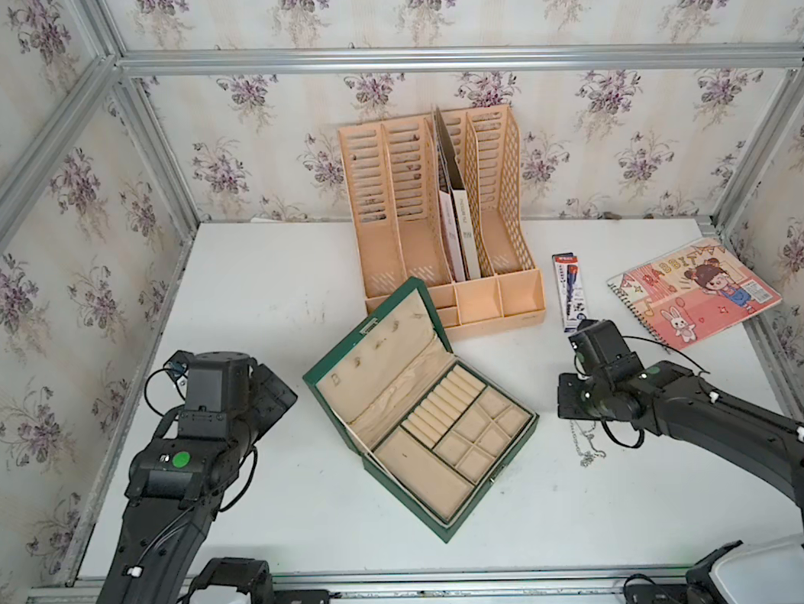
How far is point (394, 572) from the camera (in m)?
0.801
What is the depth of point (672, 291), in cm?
110.8
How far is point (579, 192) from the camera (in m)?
1.224
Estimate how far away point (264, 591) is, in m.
0.661
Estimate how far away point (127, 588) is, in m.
0.443
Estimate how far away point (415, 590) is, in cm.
78.2
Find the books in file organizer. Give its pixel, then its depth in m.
(459, 220), 0.902 m
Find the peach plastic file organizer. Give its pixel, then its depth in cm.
(392, 174), 113.1 cm
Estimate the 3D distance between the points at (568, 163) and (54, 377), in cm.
98.4
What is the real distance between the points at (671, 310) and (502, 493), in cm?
49.0
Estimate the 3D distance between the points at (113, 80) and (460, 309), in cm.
70.7
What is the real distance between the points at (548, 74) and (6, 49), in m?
0.835
